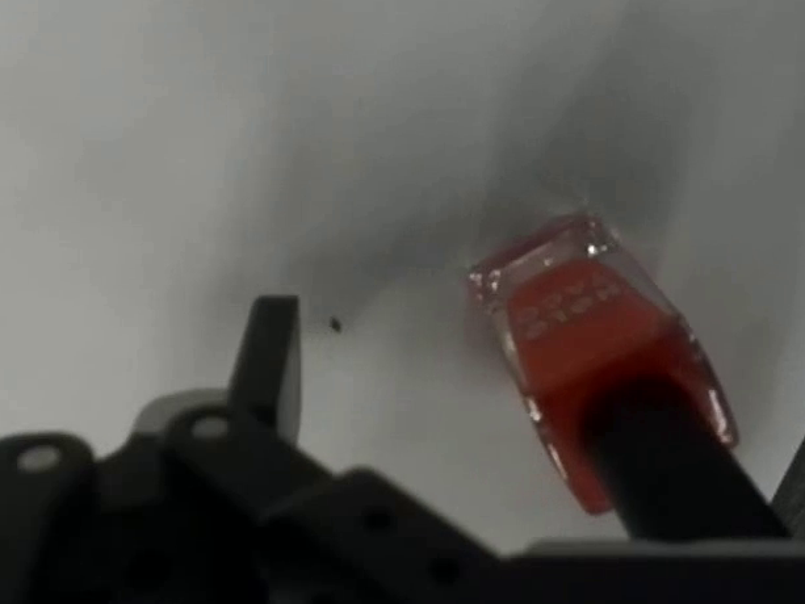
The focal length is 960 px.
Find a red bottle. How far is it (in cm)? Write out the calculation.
Location: (592, 332)
Edge pixels: (522, 396), (678, 314)
Apparent size = sqrt((678 - 522)^2 + (396 - 314)^2) = 176 px
True size ≈ 2.8 cm
Depth = focal length * true size / apparent size = 960 * 2.8 / 176 = 15.3 cm
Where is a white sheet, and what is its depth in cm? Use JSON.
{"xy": [79, 24], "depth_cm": 16.1}
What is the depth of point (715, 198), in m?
0.186
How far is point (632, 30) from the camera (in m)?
0.172
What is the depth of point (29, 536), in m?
0.095
